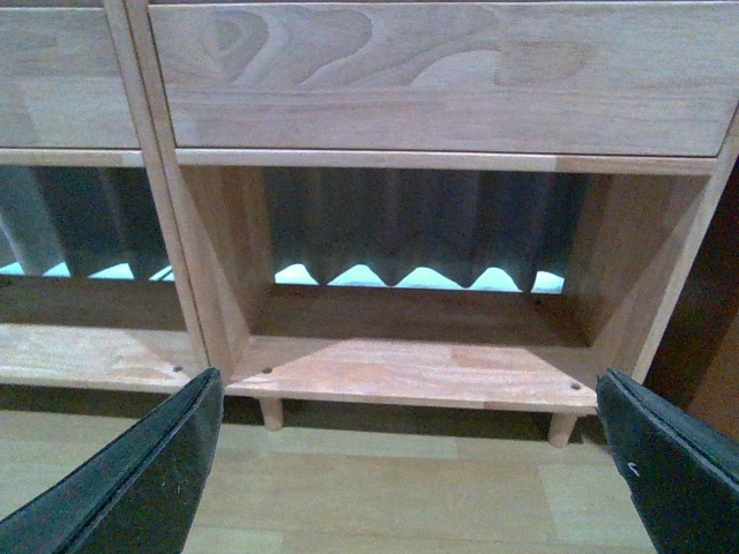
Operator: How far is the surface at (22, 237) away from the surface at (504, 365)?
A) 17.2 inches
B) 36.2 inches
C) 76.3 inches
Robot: B) 36.2 inches
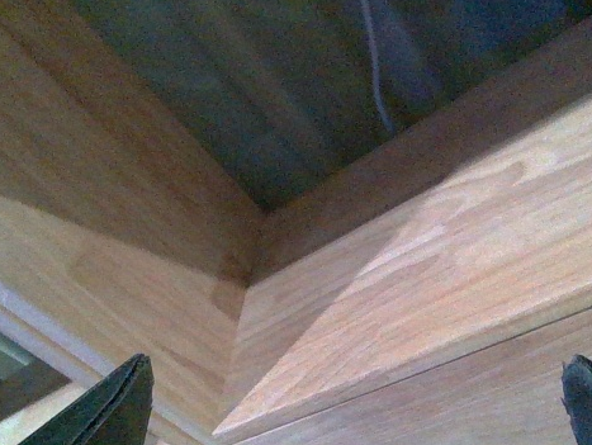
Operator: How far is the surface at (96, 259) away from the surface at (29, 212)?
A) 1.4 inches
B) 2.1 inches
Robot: B) 2.1 inches
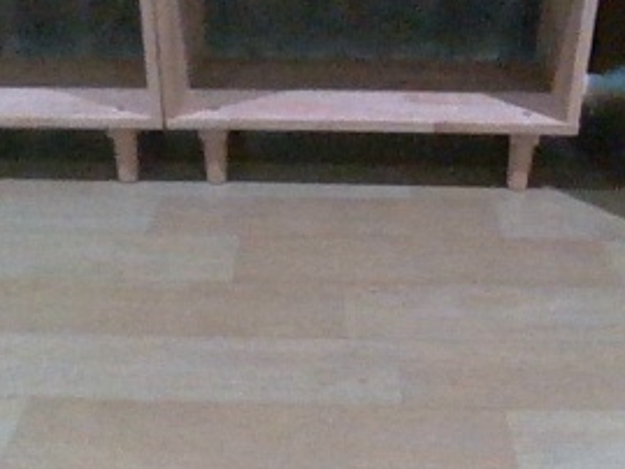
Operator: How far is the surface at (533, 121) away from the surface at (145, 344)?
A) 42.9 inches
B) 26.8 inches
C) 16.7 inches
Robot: B) 26.8 inches
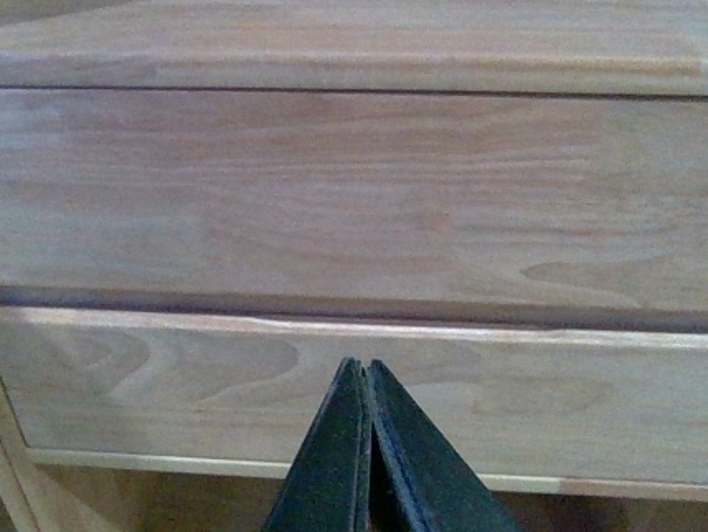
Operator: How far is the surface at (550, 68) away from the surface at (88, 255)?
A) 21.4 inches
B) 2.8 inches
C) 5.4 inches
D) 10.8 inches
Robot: D) 10.8 inches
